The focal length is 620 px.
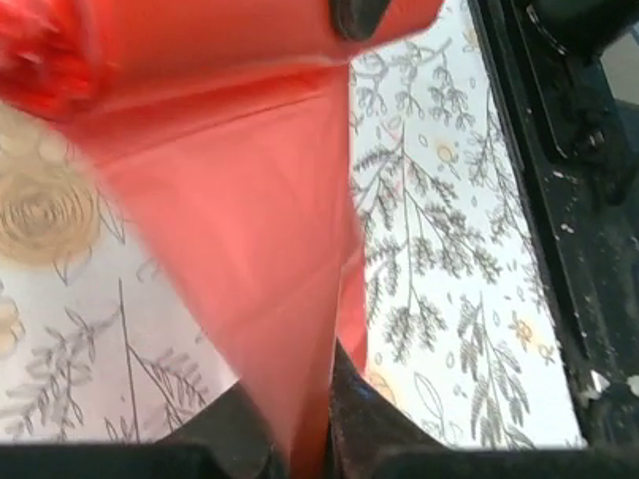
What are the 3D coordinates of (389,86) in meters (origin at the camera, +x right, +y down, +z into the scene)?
(0.035, -0.077, 0.319)

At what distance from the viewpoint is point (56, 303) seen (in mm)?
206

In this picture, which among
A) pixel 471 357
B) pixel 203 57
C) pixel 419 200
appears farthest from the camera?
pixel 419 200

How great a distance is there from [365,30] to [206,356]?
13.9cm

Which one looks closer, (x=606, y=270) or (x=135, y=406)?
(x=135, y=406)

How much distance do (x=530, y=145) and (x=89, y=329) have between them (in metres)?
0.264

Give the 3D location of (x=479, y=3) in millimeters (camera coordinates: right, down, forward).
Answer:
(100, -147, 392)

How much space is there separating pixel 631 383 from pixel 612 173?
124mm

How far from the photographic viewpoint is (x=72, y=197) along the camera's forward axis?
0.222 meters

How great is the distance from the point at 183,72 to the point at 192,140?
1.7 cm

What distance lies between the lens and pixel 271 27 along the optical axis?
96 mm

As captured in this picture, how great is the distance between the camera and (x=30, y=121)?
226 mm

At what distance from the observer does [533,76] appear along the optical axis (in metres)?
0.372

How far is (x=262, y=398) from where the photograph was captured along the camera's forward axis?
0.094 m

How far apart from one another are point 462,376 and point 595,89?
22.5 centimetres

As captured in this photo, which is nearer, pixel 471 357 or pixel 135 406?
pixel 135 406

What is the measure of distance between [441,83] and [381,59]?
1.51 inches

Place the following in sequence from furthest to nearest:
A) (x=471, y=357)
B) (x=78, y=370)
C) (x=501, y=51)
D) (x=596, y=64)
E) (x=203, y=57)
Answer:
(x=596, y=64), (x=501, y=51), (x=471, y=357), (x=78, y=370), (x=203, y=57)

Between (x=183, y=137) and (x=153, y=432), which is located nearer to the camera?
(x=183, y=137)

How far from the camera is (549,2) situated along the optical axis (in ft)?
1.240

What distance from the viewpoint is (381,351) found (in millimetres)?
256

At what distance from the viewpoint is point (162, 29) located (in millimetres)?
74

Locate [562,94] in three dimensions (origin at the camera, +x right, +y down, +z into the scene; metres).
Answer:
(0.146, -0.087, 0.377)
